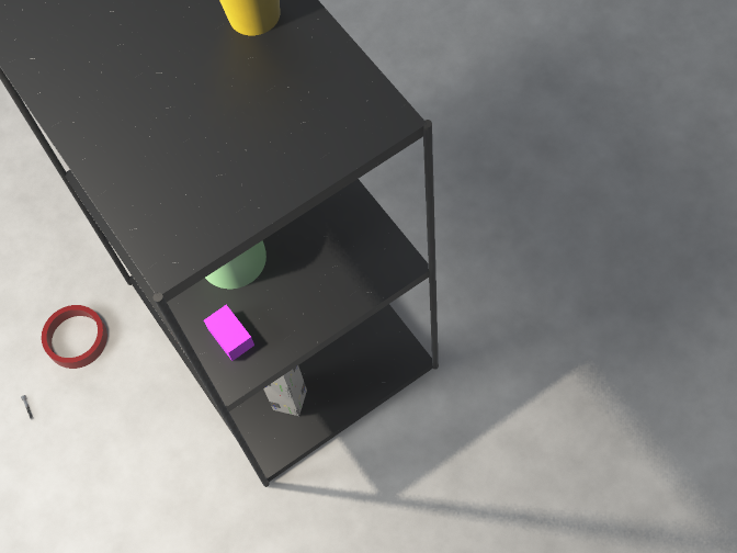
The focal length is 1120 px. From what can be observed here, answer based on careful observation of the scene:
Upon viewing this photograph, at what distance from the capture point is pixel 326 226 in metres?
1.343

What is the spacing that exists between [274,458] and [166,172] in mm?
627

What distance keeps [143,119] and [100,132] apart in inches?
1.64

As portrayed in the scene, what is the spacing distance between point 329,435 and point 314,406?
0.155 ft

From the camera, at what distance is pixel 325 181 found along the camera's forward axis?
1011 millimetres

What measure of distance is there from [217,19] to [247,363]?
393mm

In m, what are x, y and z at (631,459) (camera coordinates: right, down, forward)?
(0.357, 0.248, 1.532)

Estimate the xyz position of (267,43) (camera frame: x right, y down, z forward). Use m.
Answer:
(-0.098, -0.224, 1.080)

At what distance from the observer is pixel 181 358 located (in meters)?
1.626

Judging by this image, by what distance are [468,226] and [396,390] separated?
0.285 m

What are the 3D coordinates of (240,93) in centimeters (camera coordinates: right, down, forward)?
(-12.0, -17.2, 105.8)

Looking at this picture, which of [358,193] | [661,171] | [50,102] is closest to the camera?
[50,102]

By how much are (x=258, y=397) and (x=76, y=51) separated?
64.3 cm

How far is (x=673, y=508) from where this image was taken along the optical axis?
59.06 inches

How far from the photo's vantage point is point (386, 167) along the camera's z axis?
1.750 m

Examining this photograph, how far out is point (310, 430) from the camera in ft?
5.118

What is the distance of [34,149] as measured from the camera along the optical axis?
1.807 m

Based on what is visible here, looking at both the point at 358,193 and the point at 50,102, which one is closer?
the point at 50,102

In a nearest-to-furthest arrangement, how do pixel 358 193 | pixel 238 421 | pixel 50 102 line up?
pixel 50 102 → pixel 358 193 → pixel 238 421

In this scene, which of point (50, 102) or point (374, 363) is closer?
point (50, 102)

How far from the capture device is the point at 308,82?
3.470 feet

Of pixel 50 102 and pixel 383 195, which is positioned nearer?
pixel 50 102

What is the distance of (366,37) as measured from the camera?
6.092ft
